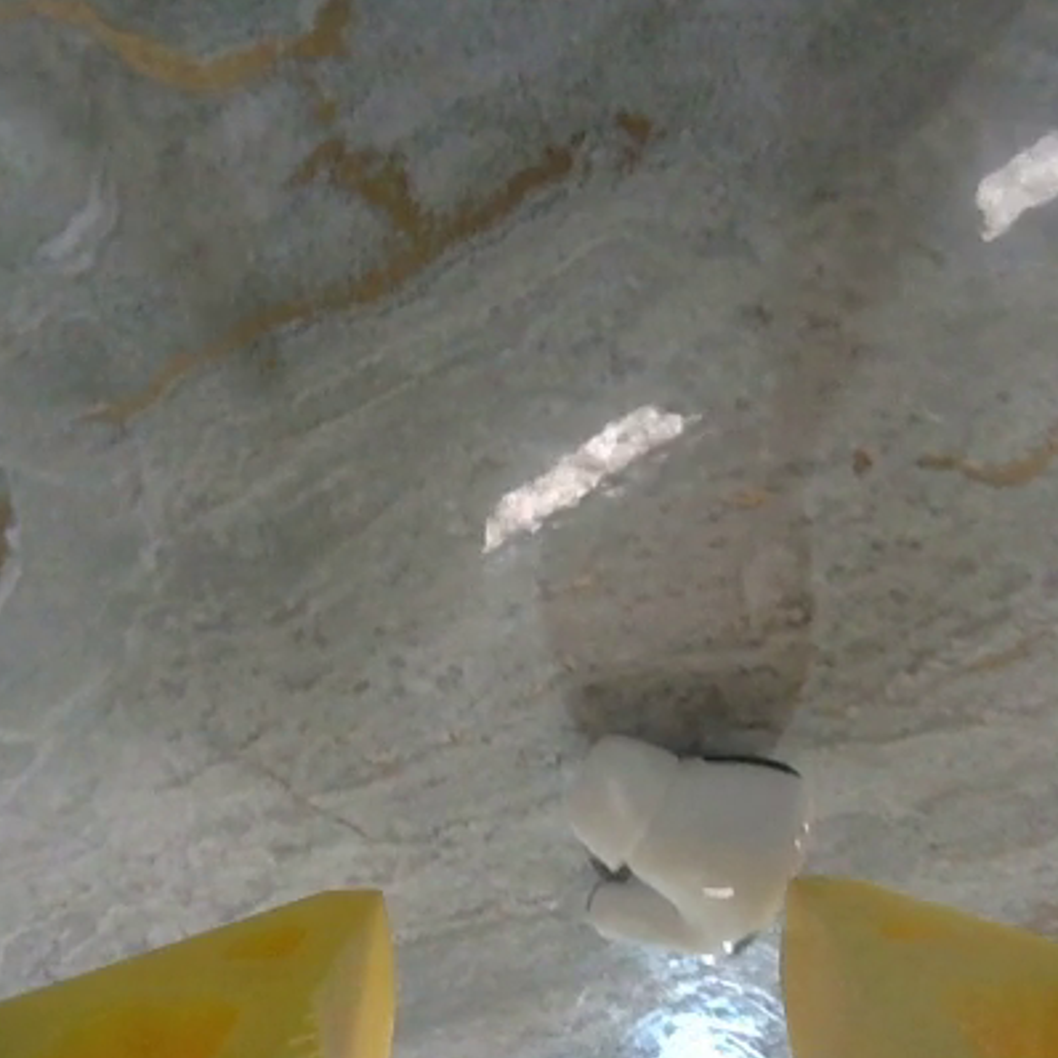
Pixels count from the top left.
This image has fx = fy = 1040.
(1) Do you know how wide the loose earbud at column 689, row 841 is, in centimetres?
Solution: about 2.2cm
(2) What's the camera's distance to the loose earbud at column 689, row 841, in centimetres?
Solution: about 9.4cm
